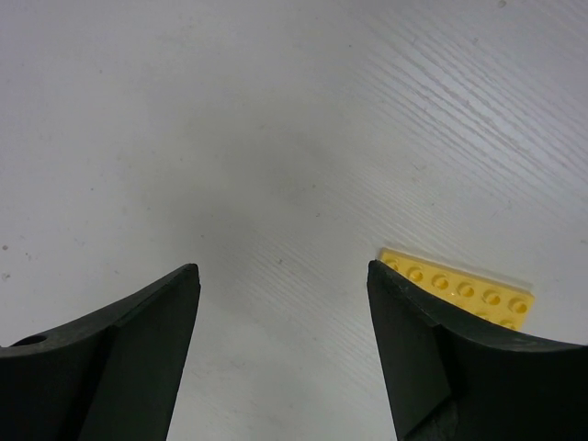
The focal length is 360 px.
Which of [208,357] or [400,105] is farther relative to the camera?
[208,357]

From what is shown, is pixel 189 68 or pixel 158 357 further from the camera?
pixel 189 68

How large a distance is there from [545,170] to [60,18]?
0.32 meters

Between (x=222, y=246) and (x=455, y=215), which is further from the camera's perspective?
(x=222, y=246)

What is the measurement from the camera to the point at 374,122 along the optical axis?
0.22 metres

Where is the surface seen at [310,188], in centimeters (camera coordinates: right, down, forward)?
(1.0, -2.2, 23.7)

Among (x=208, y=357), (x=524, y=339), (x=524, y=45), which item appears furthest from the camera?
(x=208, y=357)

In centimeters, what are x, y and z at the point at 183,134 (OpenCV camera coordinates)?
(-7.6, -6.0, 24.5)

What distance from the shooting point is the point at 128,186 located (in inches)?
10.38

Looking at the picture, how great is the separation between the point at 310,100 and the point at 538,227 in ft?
0.51

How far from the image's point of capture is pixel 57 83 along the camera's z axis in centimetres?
25.5

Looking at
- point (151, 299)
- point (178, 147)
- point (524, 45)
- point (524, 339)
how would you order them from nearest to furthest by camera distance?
point (524, 339)
point (151, 299)
point (524, 45)
point (178, 147)

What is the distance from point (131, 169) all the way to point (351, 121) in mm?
158

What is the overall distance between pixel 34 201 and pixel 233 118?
0.18 m

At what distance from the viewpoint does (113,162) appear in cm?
26.1

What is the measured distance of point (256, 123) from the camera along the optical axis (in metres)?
0.23

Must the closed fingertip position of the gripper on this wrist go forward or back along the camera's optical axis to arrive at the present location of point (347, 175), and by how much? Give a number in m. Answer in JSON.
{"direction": "forward", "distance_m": 0.080}

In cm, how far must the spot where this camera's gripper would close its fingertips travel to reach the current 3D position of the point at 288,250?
10.2

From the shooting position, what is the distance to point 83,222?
28.0cm

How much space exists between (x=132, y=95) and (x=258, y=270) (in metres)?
0.15

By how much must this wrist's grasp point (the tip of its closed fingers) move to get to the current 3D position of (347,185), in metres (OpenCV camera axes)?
(0.038, -0.043, 0.082)

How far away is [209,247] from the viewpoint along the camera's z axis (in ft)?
0.86

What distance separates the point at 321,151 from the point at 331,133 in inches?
0.49

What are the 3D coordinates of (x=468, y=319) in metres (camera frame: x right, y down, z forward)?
(0.041, 0.023, 0.086)

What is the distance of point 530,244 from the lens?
0.714 ft

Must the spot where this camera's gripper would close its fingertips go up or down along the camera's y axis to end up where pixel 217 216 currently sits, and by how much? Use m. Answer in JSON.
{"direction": "up", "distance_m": 0.024}

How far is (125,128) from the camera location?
0.829 ft
